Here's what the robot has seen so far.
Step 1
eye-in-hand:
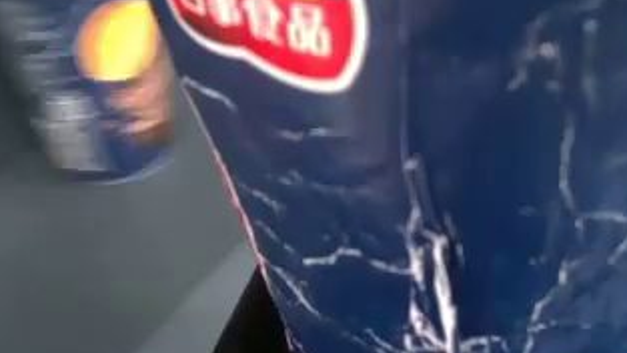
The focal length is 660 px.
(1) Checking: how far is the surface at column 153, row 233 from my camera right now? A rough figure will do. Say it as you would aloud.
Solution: fourteen inches
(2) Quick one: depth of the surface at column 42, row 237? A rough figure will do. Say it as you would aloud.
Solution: fourteen inches
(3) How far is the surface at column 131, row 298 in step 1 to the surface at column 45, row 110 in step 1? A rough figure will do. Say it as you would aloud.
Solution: four inches
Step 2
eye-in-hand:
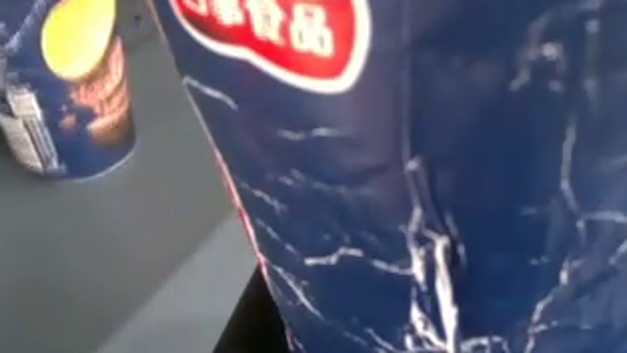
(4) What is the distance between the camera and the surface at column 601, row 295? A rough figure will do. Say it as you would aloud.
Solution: two inches
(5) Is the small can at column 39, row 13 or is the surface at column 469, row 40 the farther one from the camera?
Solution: the small can at column 39, row 13
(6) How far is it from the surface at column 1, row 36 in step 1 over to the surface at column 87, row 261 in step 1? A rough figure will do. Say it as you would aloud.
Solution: four inches
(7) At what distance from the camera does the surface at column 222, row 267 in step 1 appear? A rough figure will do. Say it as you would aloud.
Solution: thirteen inches
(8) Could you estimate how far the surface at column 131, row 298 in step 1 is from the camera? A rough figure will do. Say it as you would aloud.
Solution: thirteen inches
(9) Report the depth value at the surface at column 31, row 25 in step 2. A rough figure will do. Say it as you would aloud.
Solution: twelve inches
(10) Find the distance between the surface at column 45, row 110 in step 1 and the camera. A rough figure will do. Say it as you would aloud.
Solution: fourteen inches
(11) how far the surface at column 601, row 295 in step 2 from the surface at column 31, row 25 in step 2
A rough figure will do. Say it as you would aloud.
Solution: twelve inches
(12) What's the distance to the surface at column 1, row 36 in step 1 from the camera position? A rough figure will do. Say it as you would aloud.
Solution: twelve inches
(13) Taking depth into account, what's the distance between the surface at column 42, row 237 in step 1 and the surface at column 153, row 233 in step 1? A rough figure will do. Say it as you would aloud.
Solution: two inches
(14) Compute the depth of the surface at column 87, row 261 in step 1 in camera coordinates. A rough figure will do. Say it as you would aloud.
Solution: fourteen inches
